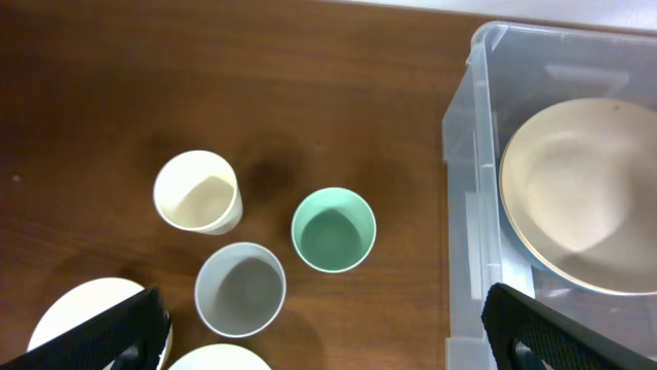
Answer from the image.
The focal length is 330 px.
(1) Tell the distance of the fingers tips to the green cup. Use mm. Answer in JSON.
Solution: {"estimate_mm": 287}
